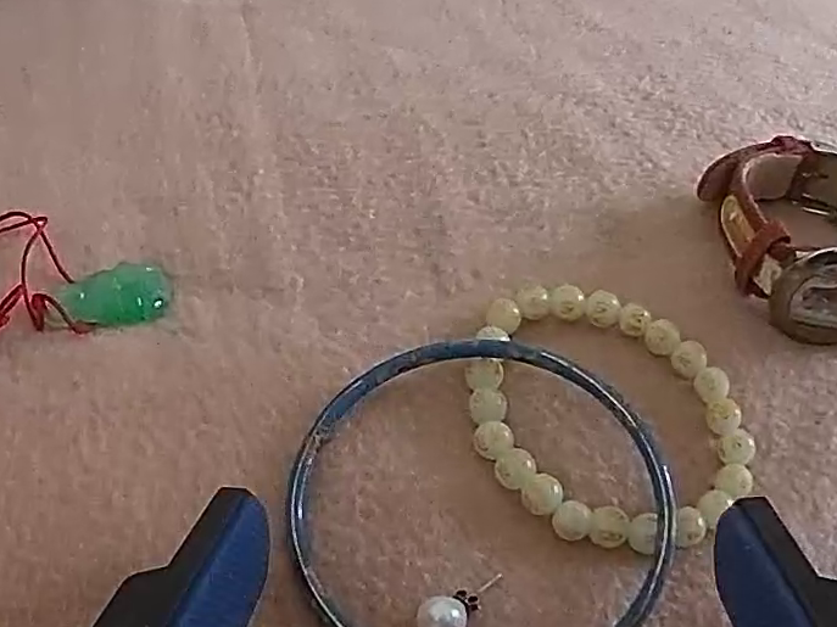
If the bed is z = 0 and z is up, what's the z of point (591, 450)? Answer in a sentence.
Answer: Its height is 0.0 centimeters.
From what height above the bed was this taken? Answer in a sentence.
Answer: The camera is at 12.9 centimeters.
